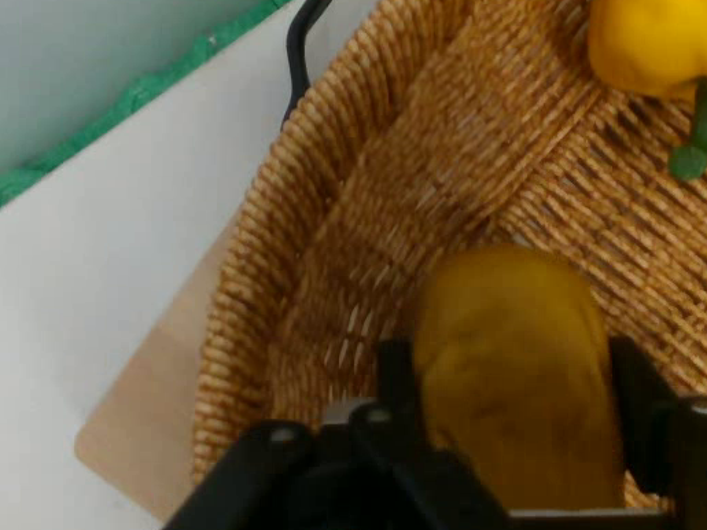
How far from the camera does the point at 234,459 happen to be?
13.3cm

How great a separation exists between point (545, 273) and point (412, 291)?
0.054m

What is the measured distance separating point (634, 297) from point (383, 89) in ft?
0.324

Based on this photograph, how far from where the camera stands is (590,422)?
16.4 cm

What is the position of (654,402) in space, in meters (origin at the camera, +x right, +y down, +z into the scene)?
(0.057, 0.026, 0.155)

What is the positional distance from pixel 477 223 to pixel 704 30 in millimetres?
80

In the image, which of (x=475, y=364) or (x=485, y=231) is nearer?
(x=475, y=364)

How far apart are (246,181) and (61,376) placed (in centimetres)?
8.6

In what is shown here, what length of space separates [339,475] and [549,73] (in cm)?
14.9

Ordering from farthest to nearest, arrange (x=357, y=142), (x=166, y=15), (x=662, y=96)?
(x=166, y=15) → (x=662, y=96) → (x=357, y=142)

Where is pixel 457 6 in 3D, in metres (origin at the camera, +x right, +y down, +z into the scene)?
(0.024, -0.059, 0.192)

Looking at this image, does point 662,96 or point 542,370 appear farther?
point 662,96

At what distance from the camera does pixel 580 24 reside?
0.238 metres

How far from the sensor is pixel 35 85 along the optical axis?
492 millimetres

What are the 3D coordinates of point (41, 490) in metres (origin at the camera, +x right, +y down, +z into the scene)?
(-0.098, 0.071, 0.264)

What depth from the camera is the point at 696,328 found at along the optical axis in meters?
0.230

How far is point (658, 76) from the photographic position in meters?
0.196

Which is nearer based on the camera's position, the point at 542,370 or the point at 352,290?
the point at 542,370

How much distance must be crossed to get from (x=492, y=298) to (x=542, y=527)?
0.243ft

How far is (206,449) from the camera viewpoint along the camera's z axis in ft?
0.560

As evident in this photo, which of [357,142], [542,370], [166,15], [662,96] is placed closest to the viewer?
[542,370]

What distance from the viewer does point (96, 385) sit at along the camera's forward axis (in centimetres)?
26.8

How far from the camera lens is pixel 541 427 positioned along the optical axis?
0.538 ft
